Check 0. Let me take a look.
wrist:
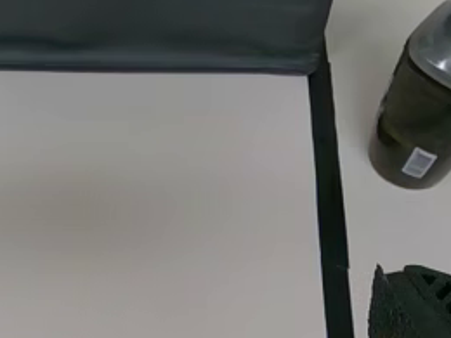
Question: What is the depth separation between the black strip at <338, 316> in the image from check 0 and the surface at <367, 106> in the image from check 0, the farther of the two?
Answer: It's 0.093 m farther away.

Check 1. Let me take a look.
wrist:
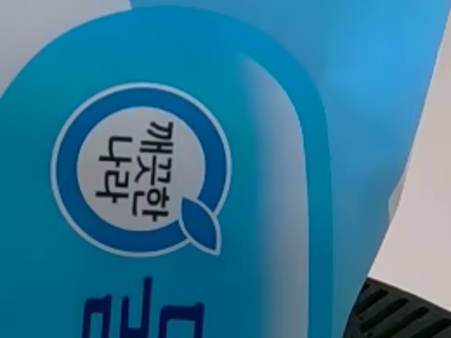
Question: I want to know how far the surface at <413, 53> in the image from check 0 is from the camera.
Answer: 0.420 m.

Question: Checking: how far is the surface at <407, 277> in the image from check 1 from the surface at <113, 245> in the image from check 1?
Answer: Best guess: 0.115 m.

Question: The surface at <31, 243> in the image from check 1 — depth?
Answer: It's 0.071 m away.

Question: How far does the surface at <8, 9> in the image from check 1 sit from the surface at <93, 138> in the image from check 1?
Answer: It comes to 0.016 m.

